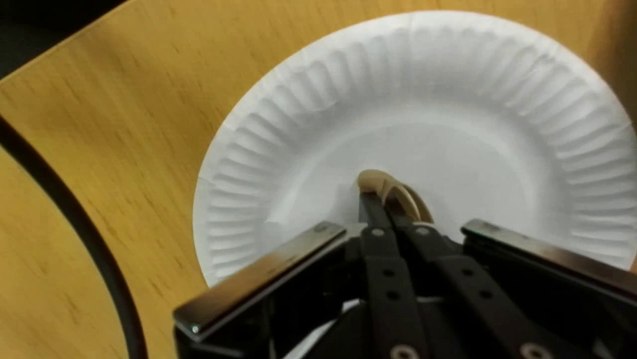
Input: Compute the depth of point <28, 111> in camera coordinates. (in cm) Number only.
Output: 18.7
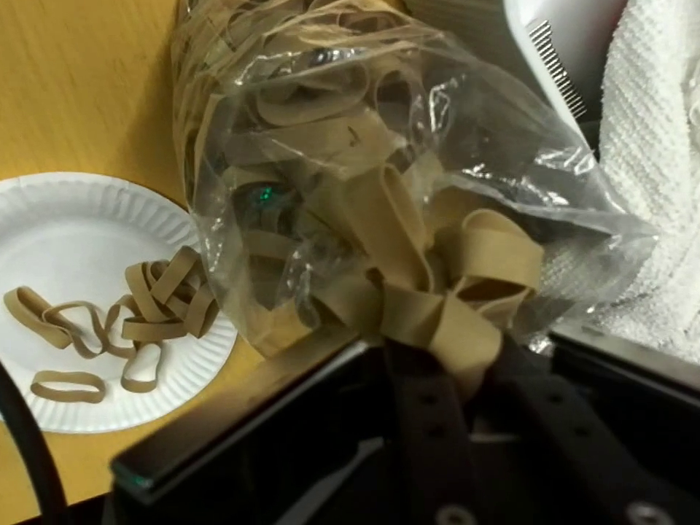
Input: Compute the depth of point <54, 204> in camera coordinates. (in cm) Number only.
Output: 34.2
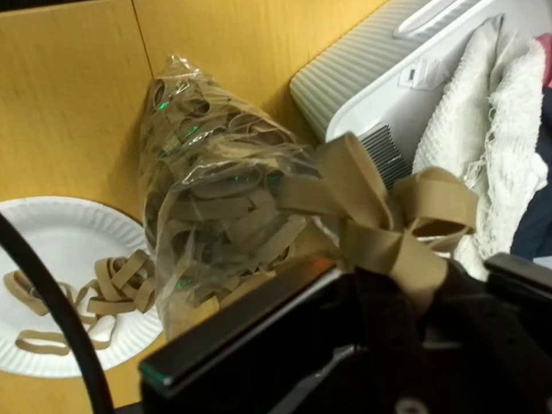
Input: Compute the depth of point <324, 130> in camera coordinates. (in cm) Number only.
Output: 28.4
